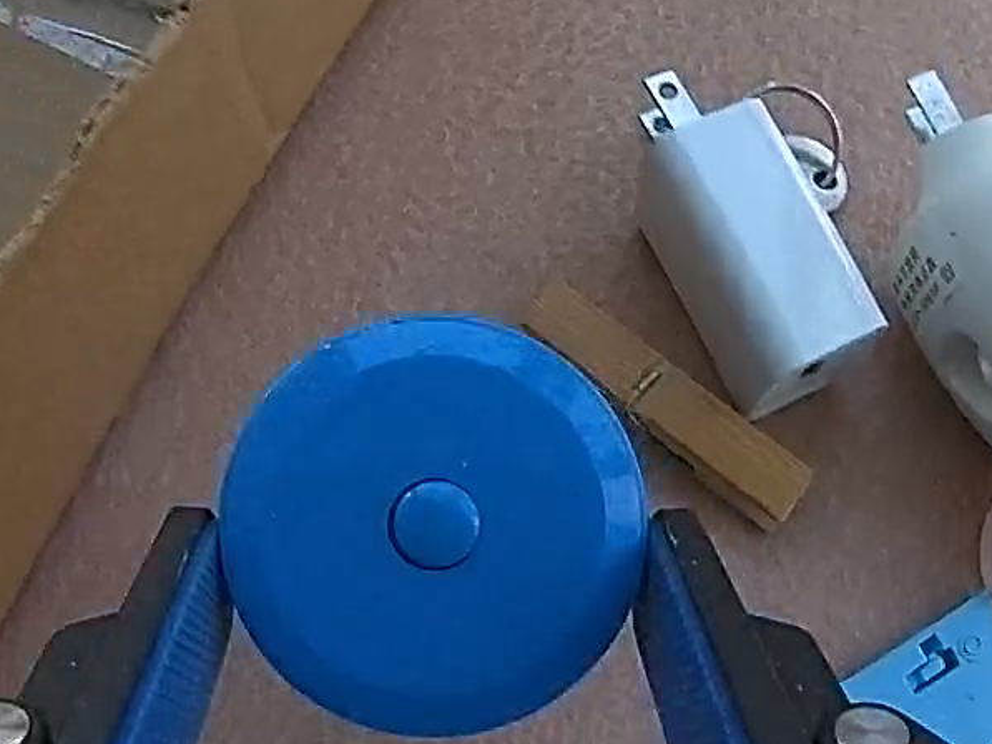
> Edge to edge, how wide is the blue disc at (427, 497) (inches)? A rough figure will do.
Approx. 2 in.
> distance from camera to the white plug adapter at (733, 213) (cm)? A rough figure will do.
Approx. 16 cm.
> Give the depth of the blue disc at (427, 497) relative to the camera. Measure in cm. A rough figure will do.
Approx. 11 cm.
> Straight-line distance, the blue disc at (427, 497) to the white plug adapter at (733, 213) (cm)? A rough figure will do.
Approx. 8 cm.
